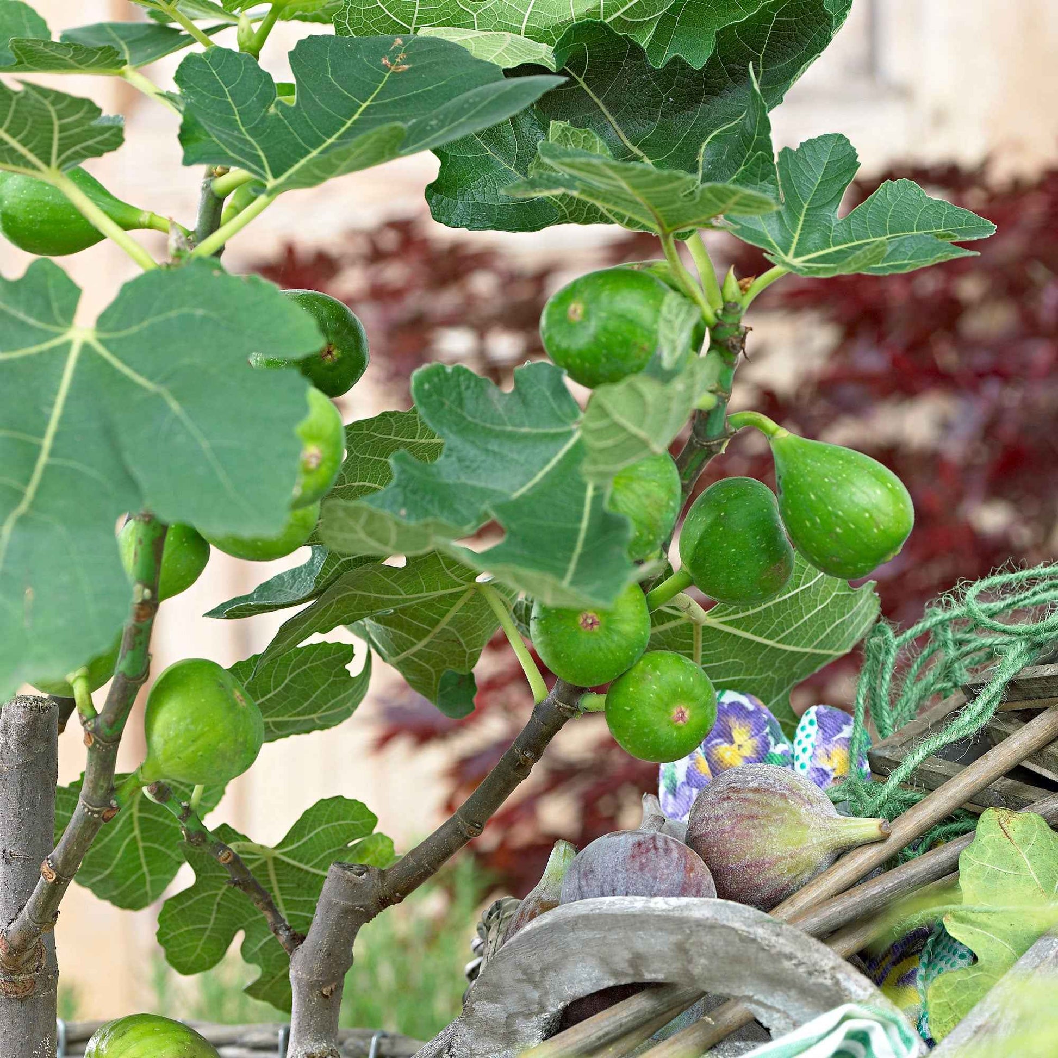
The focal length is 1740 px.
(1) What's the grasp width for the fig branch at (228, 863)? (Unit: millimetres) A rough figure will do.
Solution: 7mm.
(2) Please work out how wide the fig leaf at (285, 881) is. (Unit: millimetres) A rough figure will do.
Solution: 100mm.
